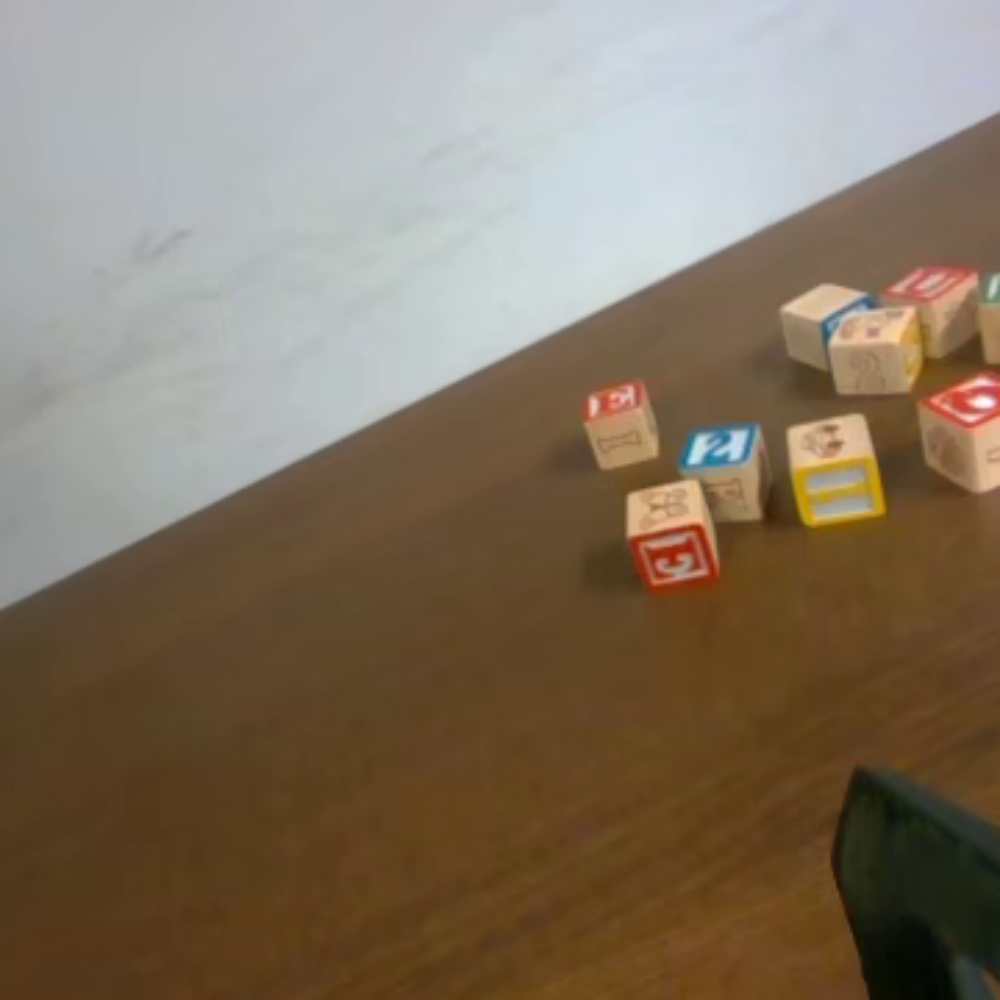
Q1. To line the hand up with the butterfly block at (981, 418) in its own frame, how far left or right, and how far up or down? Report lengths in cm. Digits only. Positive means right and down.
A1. [21.3, 4.5]

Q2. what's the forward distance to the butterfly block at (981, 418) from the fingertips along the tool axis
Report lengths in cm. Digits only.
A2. 23.8

